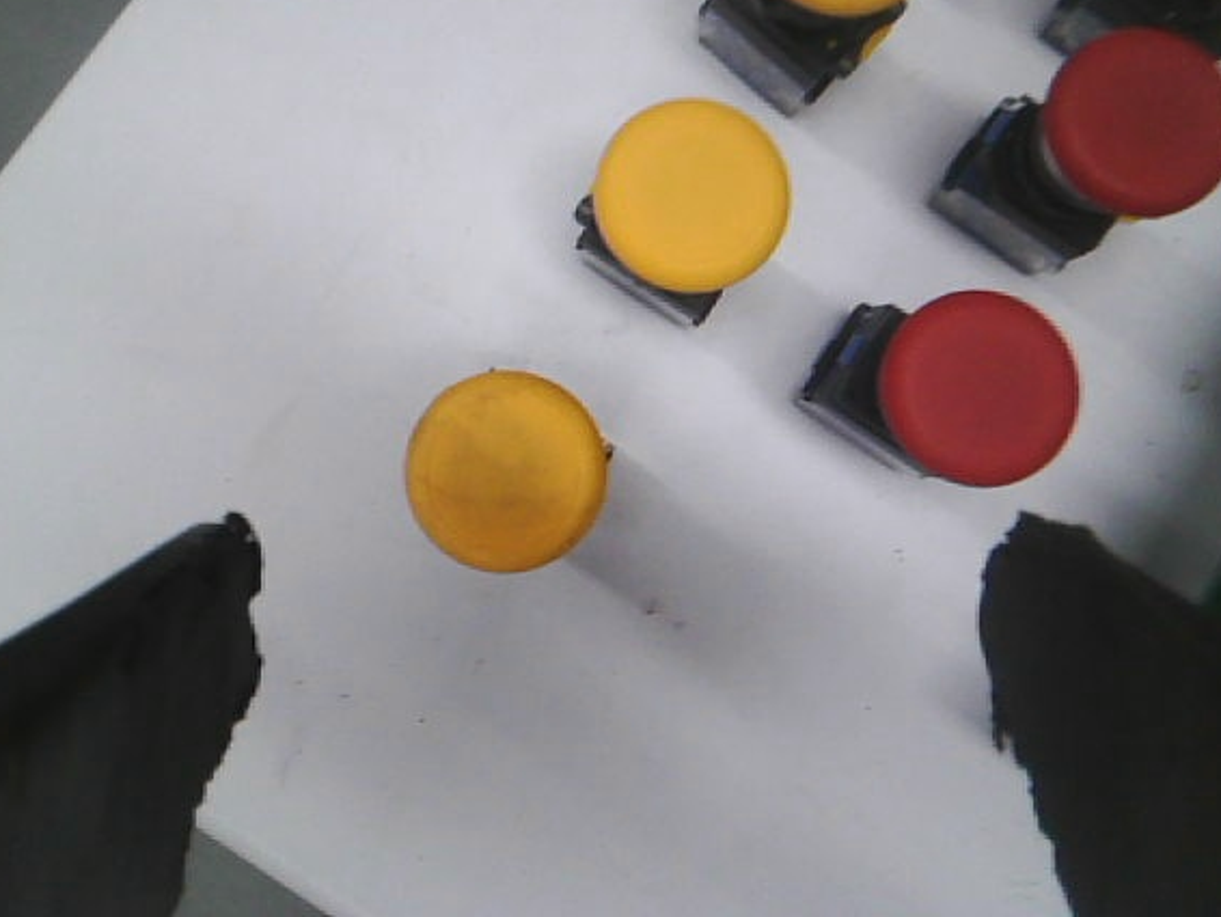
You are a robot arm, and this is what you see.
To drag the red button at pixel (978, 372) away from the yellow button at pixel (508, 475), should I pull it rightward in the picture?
yes
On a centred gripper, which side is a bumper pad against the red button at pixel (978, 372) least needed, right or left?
left
